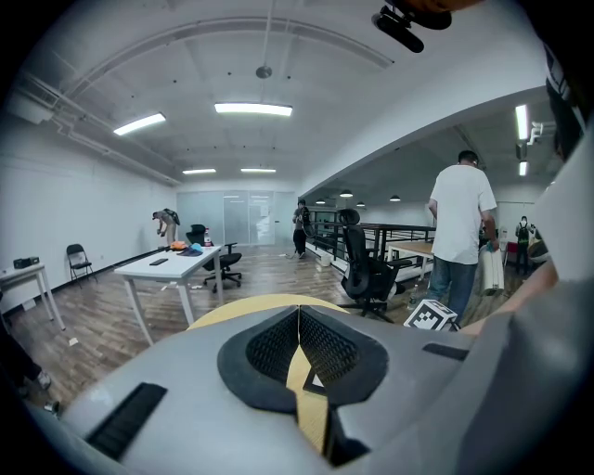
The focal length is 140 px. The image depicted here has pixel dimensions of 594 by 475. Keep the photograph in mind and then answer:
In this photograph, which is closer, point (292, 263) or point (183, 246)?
point (183, 246)

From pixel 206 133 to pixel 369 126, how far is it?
4.46 m

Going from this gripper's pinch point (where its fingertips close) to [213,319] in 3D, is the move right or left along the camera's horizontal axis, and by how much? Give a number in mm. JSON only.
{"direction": "left", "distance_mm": 319}

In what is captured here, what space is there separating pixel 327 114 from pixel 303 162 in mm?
2882

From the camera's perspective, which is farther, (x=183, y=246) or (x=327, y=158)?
(x=327, y=158)

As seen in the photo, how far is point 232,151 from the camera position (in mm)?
4717

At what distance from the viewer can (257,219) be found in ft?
20.00

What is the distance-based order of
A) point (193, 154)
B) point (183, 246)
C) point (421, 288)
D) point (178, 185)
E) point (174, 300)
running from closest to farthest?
point (183, 246) → point (174, 300) → point (421, 288) → point (193, 154) → point (178, 185)

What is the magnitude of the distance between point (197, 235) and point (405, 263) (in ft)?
9.50

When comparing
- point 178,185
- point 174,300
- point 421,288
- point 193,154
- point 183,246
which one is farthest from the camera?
point 178,185

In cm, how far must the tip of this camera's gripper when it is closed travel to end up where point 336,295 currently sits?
214.0

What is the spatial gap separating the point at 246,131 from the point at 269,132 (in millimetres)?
707

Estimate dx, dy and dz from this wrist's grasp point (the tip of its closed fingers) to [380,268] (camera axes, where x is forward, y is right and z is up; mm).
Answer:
(1026, 712, -227)

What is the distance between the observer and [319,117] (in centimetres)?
295.4

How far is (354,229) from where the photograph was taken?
3.878 ft

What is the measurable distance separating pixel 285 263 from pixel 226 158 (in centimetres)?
501.3

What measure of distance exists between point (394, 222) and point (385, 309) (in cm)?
733.8

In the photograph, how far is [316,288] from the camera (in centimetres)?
220.7

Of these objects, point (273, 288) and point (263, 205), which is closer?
point (273, 288)

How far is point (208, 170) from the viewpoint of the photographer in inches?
171.21

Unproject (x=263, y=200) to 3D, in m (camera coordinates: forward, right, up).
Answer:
(6.112, -1.625, 1.643)

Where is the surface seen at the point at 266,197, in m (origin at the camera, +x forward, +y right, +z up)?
(6.143, -1.465, 1.821)

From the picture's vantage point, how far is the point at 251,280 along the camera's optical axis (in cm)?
246.7

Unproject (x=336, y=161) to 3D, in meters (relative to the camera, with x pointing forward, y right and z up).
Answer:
(3.006, 0.872, 1.770)

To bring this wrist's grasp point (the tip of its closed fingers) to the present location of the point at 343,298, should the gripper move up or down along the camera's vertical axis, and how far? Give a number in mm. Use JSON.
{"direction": "down", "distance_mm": 840}

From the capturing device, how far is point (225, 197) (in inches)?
222.77

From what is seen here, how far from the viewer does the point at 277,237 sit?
6.40 meters
